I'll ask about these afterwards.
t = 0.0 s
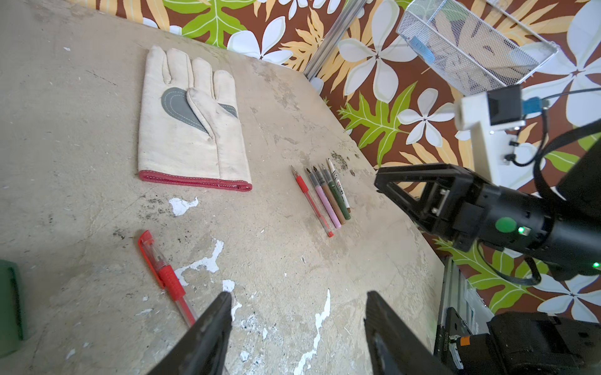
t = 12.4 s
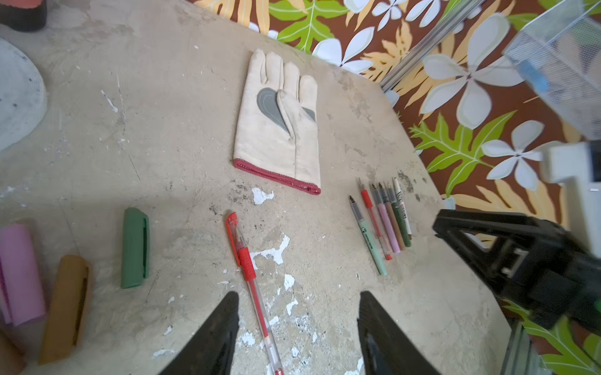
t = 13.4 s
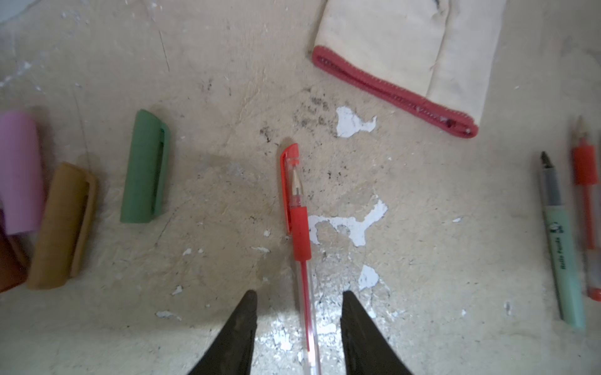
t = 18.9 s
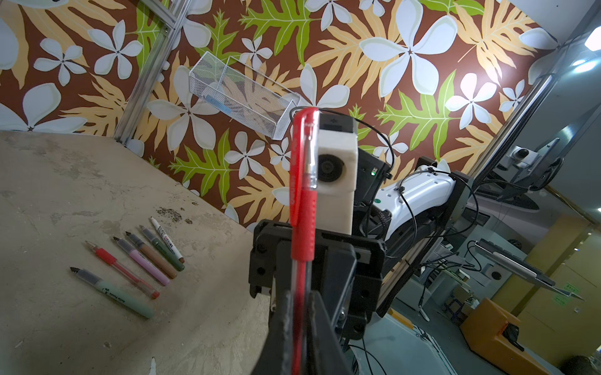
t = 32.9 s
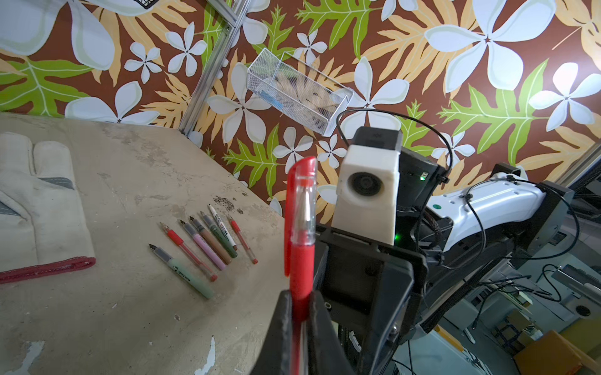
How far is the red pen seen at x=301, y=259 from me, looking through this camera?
8.7 centimeters
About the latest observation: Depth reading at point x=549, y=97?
52.0 centimeters
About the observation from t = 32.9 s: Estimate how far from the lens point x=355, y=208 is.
14.9 centimeters
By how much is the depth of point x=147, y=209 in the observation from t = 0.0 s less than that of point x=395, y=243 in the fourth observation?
18.7 centimeters
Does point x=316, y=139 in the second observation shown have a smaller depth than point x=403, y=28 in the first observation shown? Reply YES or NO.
YES
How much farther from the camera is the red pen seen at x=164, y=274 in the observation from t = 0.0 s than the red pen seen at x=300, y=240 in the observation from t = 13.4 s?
6.1 centimeters
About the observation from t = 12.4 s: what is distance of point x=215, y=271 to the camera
19.4 centimeters
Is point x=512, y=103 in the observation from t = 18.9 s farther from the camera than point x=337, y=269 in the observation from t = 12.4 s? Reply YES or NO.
YES
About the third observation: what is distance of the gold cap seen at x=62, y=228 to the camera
10.2 centimeters
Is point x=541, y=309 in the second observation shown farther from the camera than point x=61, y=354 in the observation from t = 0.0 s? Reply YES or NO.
YES
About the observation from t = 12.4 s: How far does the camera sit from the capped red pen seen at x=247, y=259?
20.6 centimeters
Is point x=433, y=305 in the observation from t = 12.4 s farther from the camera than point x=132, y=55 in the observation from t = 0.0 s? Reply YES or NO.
YES
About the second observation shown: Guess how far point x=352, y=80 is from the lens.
57.7 centimeters
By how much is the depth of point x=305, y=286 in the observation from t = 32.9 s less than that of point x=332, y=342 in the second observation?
14.0 centimeters
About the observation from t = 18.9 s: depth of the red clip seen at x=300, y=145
9.2 centimeters
